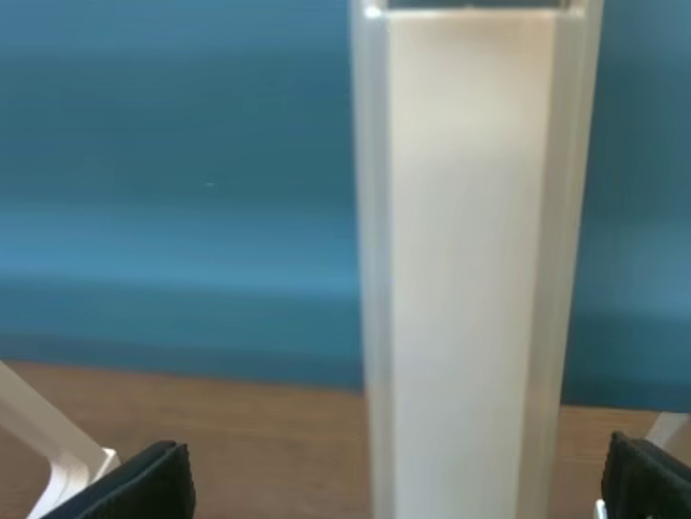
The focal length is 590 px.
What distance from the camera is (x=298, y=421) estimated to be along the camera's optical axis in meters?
0.371

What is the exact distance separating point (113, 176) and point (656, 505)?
4.03 inches

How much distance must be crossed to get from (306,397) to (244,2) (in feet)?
1.060

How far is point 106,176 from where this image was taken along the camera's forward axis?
0.107 metres

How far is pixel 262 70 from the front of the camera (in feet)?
0.306

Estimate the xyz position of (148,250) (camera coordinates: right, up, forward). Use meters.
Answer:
(-0.036, 0.002, 0.111)

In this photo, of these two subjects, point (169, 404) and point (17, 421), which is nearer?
point (17, 421)

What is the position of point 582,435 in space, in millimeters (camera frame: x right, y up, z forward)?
(142, -105, 339)

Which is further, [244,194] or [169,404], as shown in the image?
[169,404]

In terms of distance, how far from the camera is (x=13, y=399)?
10.91 inches

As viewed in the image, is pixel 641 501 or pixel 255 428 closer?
pixel 641 501

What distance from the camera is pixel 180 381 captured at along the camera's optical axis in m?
0.409

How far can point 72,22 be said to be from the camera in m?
0.098

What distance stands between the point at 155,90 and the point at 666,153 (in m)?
0.081

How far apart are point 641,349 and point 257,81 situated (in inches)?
3.01

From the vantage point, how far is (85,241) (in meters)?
0.113

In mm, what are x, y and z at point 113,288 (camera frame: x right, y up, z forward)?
(-43, -5, 114)

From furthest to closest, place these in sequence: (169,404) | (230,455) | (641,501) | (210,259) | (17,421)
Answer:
(169,404) > (230,455) > (17,421) > (210,259) > (641,501)

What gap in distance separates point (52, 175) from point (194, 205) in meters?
0.026

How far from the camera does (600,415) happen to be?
349 millimetres

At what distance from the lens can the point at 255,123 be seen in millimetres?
97

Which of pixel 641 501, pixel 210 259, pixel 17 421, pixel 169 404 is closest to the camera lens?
pixel 641 501
